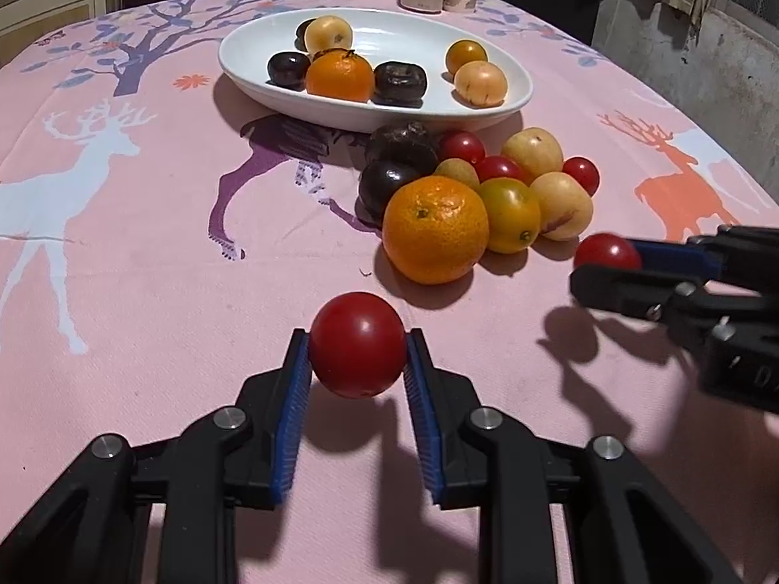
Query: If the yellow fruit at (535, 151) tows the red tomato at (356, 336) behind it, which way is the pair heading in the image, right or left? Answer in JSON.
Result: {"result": "right"}
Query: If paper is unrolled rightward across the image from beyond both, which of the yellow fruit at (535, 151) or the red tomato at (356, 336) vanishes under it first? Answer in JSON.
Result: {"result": "the red tomato"}
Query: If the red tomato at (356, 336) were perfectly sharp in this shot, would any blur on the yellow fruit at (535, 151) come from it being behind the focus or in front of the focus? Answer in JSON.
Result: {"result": "behind the focus"}
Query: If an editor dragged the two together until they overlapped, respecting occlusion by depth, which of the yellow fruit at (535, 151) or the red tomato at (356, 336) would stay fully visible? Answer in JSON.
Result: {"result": "the red tomato"}
